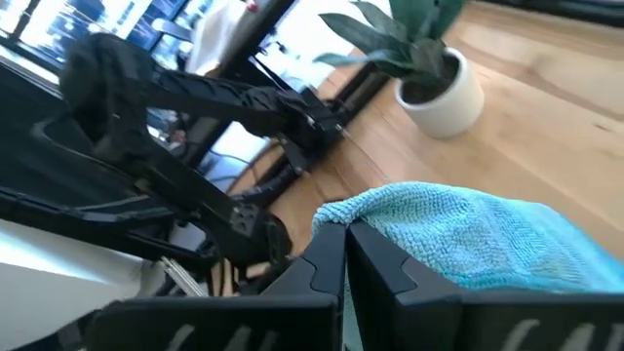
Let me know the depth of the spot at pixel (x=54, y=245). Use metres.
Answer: Approx. 2.253 m.
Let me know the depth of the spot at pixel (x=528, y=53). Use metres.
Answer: Approx. 0.415 m.
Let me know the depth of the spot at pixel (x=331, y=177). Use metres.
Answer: Approx. 0.567 m.
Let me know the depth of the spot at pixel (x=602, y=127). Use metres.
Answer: Approx. 0.323 m.
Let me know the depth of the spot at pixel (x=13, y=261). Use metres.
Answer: Approx. 1.991 m.
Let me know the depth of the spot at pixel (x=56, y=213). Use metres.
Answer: Approx. 0.502 m.
